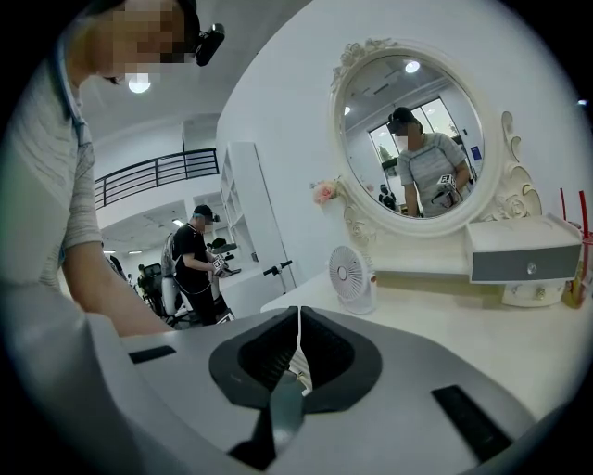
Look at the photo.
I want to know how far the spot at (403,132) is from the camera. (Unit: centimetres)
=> 32.0 centimetres
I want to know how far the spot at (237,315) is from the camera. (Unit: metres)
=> 1.005 metres
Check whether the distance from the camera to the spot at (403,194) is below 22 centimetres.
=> no
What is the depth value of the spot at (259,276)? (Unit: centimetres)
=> 108.8 centimetres
